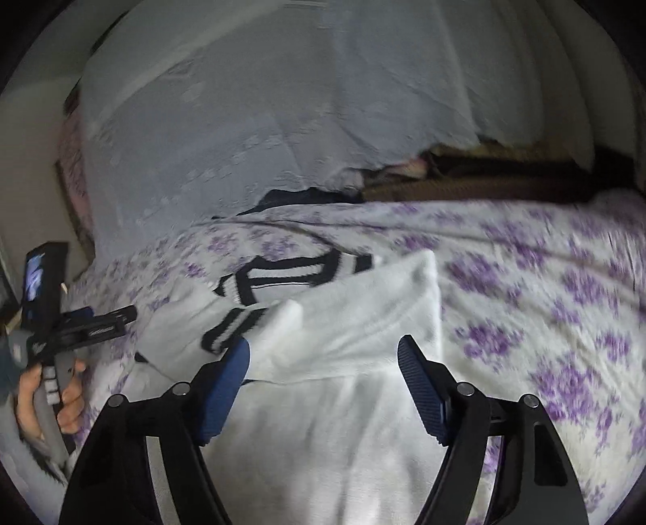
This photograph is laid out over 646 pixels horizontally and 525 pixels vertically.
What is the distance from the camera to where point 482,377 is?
15.1 centimetres

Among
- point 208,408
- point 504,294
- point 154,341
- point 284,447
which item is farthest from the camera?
point 154,341

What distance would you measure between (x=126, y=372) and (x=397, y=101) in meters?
0.690

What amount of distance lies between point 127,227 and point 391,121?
978mm

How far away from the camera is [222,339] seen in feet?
0.805

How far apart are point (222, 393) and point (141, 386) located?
8.65 inches

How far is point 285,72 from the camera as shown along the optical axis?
1.527ft

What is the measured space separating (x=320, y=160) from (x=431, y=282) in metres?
0.462

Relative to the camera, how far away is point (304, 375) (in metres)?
0.191

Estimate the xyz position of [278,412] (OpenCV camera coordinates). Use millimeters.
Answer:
(-34, 102, 163)

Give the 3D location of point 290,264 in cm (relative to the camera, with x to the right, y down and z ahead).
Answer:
(-5.1, -1.6, 36.7)

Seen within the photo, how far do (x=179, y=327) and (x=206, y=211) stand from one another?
558 millimetres

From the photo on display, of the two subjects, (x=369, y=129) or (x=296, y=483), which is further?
(x=369, y=129)

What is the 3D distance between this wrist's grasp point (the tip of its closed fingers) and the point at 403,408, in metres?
0.078

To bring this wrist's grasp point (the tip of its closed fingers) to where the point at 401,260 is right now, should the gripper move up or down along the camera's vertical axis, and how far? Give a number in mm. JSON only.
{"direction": "up", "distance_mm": 54}

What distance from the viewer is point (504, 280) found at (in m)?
0.218

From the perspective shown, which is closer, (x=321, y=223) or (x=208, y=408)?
(x=208, y=408)

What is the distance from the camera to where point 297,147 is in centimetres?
57.9

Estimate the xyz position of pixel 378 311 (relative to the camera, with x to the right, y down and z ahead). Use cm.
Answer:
(5.3, 3.5, 23.7)

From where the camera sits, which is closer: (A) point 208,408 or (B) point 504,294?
(A) point 208,408

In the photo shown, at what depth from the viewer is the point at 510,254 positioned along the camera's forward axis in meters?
0.242

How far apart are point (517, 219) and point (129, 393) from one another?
539 millimetres

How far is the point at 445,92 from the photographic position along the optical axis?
379mm

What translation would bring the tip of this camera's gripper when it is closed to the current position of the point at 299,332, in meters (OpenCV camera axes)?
(-0.025, 0.018, 0.102)

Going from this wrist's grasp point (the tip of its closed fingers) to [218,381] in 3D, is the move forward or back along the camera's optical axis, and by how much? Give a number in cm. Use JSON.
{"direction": "back", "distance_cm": 5.3}

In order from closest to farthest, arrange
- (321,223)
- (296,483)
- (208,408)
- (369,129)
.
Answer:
(208,408) → (296,483) → (321,223) → (369,129)

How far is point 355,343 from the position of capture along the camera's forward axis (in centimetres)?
20.9
